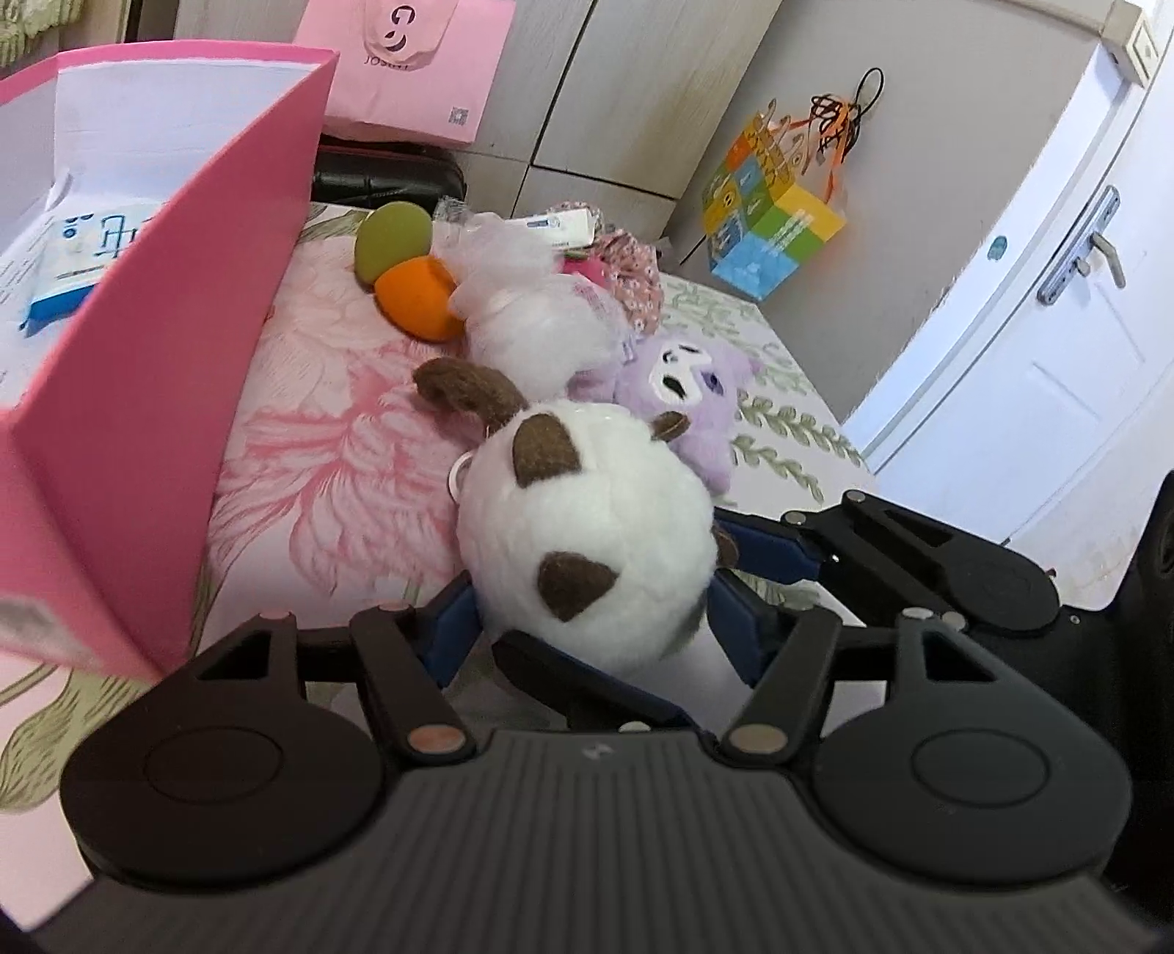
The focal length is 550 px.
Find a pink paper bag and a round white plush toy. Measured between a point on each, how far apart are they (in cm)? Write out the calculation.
Pink paper bag: at (434, 97), depth ≈ 64.8 cm
Round white plush toy: at (585, 528), depth ≈ 12.7 cm
Difference across the image ≈ 57.8 cm
Depth difference = 64.8 - 12.7 = 52.1 cm
Distance = √(difference across the image² + depth difference²) = √(57.8² + 52.1²) = 77.8 cm
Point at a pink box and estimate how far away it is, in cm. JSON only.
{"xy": [132, 346], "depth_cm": 7.6}
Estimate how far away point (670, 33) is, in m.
0.779
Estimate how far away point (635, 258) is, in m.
0.318
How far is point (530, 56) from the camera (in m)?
0.757
